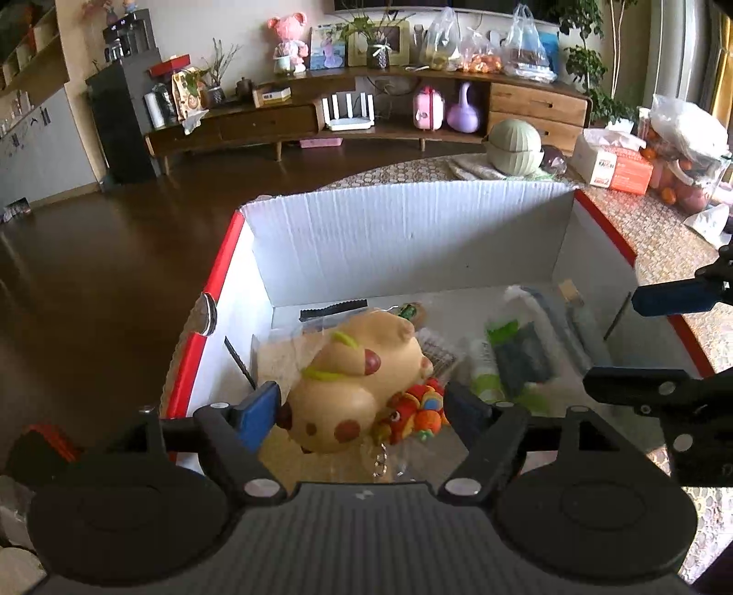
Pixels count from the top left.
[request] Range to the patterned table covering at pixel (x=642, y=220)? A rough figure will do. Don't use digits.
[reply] Fifteen inches
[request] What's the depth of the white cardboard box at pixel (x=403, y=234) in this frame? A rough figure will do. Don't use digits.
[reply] Ten inches
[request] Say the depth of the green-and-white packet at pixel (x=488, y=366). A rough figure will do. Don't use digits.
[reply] Eight inches
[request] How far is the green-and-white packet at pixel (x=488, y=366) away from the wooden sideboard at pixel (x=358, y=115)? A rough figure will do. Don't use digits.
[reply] Seventy inches
